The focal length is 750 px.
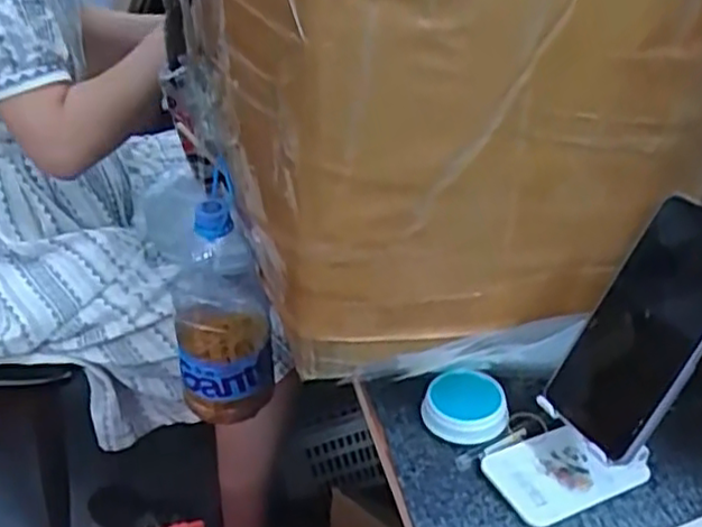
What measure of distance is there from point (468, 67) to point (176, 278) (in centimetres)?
63.0

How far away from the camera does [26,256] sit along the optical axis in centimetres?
102.7

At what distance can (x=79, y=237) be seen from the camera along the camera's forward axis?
103.2 centimetres

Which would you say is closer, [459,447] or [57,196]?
[459,447]

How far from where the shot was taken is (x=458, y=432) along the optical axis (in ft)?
1.751

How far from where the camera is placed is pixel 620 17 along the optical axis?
461 millimetres

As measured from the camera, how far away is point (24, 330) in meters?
0.976

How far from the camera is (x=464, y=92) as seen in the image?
0.479 meters

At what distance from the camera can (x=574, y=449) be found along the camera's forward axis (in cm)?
51.9

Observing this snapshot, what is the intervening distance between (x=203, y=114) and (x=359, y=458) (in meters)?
0.760

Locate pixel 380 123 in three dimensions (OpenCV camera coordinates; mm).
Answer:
(20, -91, 497)

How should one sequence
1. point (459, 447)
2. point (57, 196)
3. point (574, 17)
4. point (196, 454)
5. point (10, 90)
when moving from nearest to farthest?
point (574, 17), point (459, 447), point (10, 90), point (57, 196), point (196, 454)

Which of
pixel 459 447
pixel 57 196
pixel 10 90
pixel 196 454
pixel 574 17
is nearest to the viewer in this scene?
pixel 574 17

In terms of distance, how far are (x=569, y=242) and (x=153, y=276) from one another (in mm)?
640

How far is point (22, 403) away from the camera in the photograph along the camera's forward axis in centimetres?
110.3

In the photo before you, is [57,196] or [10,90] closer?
[10,90]

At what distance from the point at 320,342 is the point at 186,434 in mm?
746

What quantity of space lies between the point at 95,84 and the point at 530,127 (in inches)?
20.90

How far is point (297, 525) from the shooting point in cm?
132.1

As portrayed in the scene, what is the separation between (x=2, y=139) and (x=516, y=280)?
742mm

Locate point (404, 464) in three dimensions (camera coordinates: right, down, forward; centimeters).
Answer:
(3.7, 13.9, 51.6)

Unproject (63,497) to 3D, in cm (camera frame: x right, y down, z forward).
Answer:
(-47.9, 39.0, 126.8)
